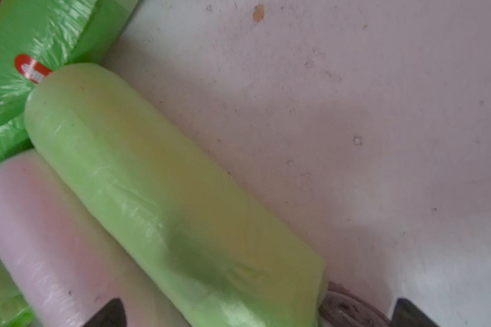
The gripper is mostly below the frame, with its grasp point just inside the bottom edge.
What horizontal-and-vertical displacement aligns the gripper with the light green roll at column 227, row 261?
left by 0.5 inches, up by 0.1 inches
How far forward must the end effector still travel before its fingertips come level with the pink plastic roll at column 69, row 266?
1.2 inches
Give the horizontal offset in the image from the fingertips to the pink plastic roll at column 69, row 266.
left by 3.3 inches
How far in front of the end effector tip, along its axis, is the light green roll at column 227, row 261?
0.8 inches
